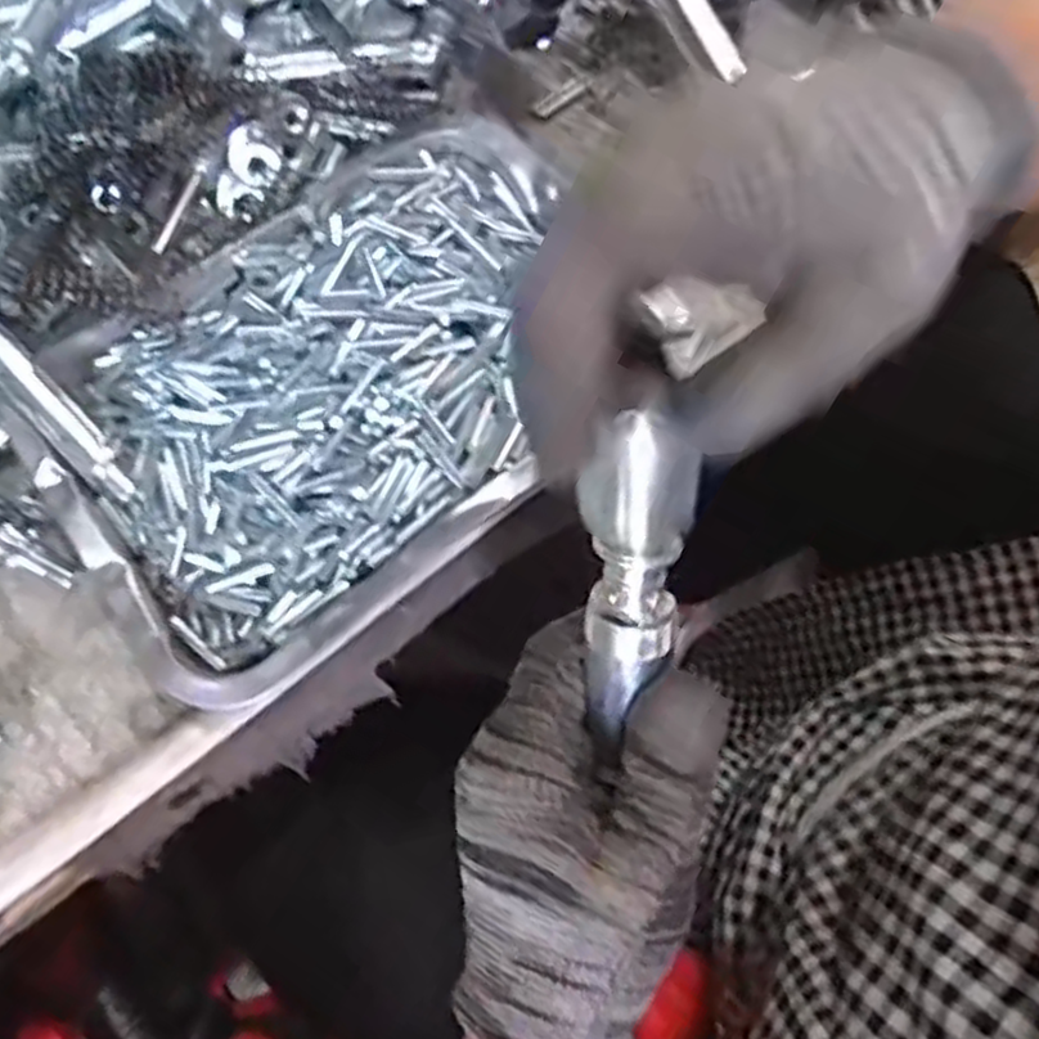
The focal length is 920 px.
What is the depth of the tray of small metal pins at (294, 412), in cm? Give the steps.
Opposite edges: (49, 499), (553, 191)
Real size ≈ 25.0 cm
Apparent size = √((553 − 49)² + (499 − 191)²) = 591 px
Distance from the camera = focal length × real size / apparent size = 920 × 25.0 / 591 = 38.9 cm
